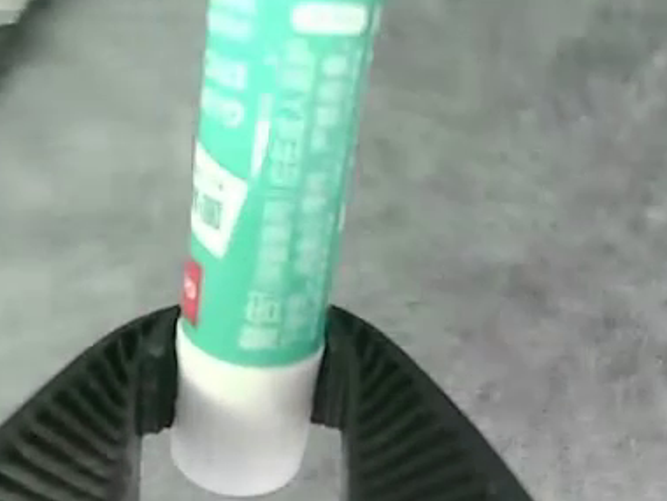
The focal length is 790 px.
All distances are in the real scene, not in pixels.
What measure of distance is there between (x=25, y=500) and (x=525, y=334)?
0.446ft

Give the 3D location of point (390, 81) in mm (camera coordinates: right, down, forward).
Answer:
(12, -36, 167)

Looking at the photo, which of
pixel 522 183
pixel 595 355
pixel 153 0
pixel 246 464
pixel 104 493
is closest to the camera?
pixel 104 493

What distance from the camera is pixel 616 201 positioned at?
0.182m

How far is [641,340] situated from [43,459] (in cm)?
15.2

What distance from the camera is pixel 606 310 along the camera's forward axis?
0.636 feet

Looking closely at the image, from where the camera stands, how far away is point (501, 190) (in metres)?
0.179

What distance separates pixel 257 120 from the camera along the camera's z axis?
97mm

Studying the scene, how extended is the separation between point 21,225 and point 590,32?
130mm

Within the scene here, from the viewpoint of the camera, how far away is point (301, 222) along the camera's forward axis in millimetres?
104

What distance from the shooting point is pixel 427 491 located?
3.68 inches

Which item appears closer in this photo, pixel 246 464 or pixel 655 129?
pixel 246 464

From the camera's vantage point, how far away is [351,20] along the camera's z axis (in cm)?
9.3

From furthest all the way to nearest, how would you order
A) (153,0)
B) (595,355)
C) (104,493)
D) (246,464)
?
(595,355)
(153,0)
(246,464)
(104,493)

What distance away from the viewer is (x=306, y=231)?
105mm

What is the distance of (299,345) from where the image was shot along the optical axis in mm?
115

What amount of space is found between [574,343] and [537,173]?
1.82 inches

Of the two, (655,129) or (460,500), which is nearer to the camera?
(460,500)

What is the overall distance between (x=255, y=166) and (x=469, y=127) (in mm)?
84

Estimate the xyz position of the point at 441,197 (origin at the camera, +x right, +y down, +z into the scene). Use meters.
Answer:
(0.024, -0.012, 0.179)

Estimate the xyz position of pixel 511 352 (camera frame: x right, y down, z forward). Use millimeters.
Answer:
(43, 25, 197)

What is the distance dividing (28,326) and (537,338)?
0.122 meters

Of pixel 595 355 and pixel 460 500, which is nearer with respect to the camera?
pixel 460 500
